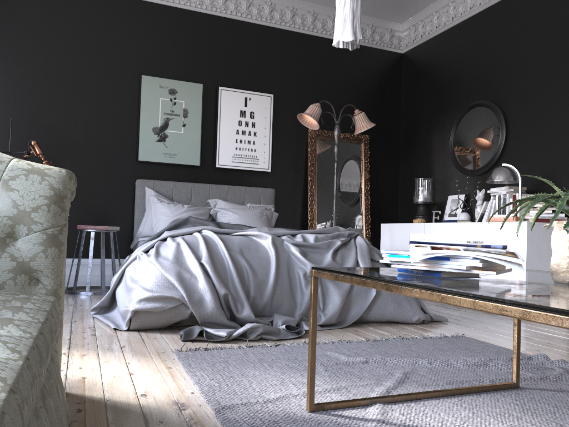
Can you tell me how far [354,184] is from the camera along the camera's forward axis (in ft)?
23.3

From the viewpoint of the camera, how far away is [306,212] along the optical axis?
6914mm

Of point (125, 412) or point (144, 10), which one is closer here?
point (125, 412)

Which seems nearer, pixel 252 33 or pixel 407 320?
pixel 407 320

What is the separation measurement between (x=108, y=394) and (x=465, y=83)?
577 cm

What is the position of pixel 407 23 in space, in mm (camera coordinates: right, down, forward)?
(1822, -2955, 7294)

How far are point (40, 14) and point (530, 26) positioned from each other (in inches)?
216

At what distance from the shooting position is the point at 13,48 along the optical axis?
555 centimetres

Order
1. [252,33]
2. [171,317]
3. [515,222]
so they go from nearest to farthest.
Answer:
[171,317], [515,222], [252,33]

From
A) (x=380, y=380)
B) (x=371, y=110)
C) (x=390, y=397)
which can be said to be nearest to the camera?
(x=390, y=397)

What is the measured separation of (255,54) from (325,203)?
7.31 ft

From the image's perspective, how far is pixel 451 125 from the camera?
649 cm

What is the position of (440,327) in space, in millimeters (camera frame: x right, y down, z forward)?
(1221, 817, 3859)

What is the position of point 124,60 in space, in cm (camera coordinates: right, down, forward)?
(-195, -199, 600)

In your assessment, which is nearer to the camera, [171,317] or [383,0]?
[171,317]

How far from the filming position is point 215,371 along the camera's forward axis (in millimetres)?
2412

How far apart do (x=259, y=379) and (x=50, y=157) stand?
450 cm

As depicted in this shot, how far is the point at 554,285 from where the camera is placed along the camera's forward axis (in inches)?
56.5

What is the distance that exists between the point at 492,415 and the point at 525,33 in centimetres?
488

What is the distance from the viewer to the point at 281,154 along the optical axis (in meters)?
6.78

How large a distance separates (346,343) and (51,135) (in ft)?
14.4

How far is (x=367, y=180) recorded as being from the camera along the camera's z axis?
282 inches

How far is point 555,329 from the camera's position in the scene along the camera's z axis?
3959 mm
